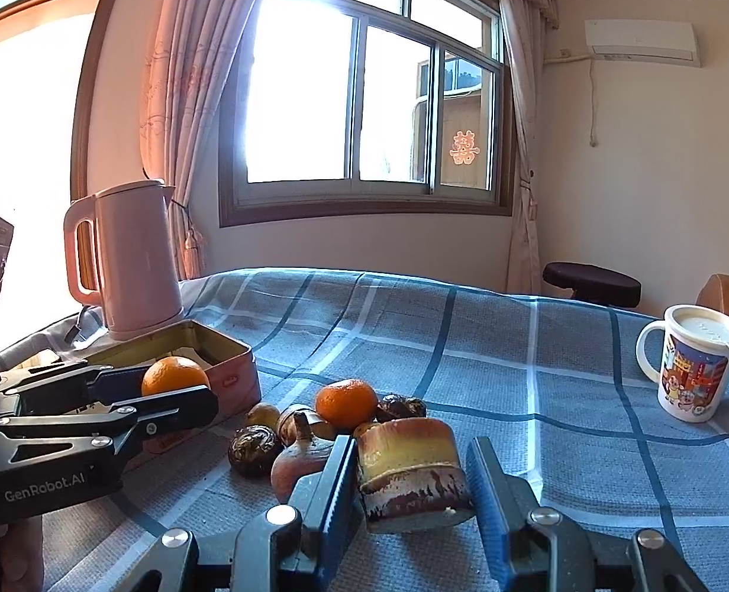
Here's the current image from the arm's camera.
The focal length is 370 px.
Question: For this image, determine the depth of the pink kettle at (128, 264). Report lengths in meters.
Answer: Depth: 0.457 meters.

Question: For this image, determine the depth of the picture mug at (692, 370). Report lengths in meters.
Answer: Depth: 0.225 meters.

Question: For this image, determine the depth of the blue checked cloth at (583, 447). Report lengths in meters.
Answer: Depth: 0.228 meters.

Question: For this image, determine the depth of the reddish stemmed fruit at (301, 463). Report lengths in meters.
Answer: Depth: 0.175 meters.

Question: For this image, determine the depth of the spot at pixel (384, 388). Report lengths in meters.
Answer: Depth: 0.331 meters.

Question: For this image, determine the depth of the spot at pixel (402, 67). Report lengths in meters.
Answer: Depth: 1.635 meters.

